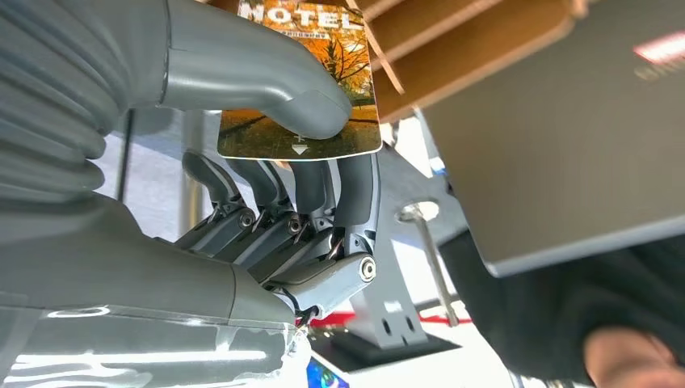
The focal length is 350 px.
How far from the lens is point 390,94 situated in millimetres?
209

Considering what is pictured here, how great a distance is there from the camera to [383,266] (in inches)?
48.93
